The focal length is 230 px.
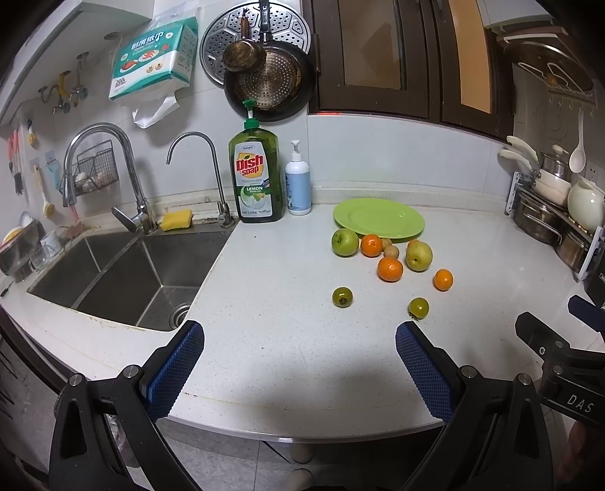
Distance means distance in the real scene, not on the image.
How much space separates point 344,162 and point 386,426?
590 millimetres

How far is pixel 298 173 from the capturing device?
1.691ft

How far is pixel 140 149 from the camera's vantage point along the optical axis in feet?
1.833

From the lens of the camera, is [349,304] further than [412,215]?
No

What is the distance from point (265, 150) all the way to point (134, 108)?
17.18 inches

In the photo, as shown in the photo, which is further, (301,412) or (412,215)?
(412,215)

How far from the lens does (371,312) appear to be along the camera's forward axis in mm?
305

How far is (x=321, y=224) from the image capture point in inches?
21.01

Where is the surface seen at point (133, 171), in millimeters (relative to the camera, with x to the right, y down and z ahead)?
(-475, -243, 509)

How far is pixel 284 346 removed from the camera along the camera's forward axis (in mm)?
268

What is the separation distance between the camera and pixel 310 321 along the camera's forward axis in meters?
0.300

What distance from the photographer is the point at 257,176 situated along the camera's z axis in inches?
19.21

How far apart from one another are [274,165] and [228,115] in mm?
219

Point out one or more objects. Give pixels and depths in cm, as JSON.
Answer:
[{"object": "empty green plate", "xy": [379, 218], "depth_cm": 53.5}, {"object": "white pump bottle", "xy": [298, 185], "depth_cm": 53.3}, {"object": "yellow-green pear", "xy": [419, 255], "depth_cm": 35.1}, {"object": "green apple", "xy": [345, 242], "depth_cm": 39.7}, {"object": "dish soap bottle", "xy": [256, 178], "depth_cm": 49.0}, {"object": "steel sink", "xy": [125, 276], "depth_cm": 52.4}]

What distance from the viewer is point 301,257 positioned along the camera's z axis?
0.424 m

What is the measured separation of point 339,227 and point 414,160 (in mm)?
315

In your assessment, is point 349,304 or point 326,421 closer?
point 326,421

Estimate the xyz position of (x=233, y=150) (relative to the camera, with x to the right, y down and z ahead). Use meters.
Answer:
(-0.145, -0.234, 0.460)
